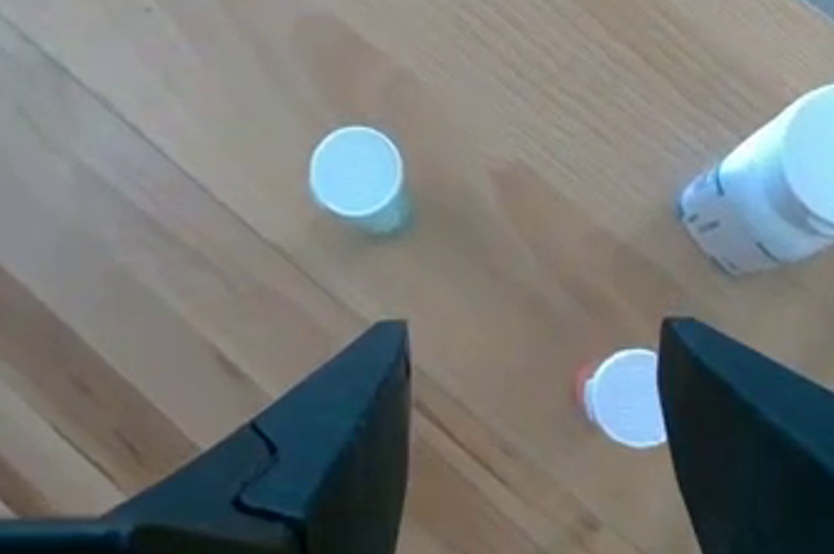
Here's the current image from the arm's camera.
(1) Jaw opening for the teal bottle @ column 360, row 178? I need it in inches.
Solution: About 1.1 inches.
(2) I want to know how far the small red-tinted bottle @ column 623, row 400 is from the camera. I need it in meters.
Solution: About 0.220 meters.
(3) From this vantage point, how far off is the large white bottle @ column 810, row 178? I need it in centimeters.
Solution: About 20.7 centimeters.
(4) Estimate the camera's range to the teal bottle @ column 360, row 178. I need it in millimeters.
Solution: About 230 millimeters.
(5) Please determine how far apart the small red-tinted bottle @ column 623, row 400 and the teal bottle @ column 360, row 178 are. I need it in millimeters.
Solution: About 95 millimeters.
